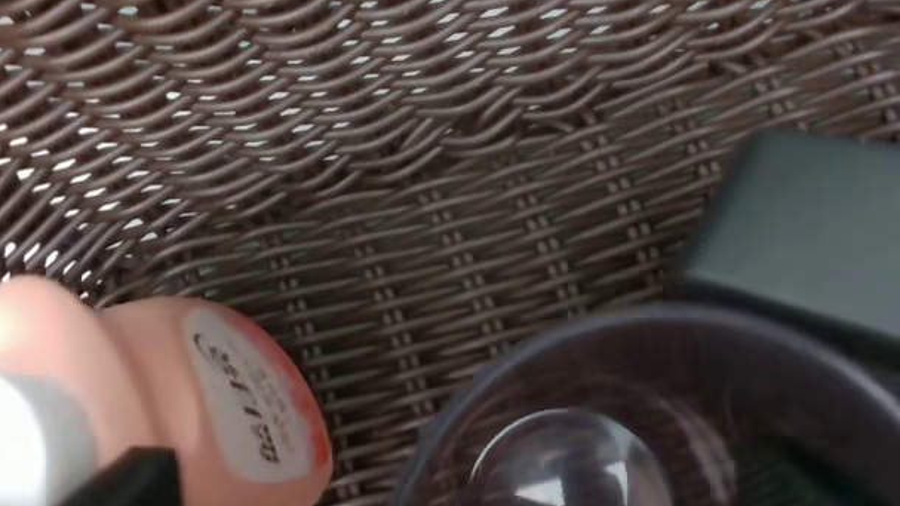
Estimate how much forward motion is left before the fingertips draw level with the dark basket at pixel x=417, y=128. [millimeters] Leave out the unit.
111
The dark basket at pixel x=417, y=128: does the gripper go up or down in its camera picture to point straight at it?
up
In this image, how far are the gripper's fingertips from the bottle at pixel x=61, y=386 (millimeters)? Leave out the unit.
53
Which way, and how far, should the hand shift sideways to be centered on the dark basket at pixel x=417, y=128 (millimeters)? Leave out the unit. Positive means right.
-7
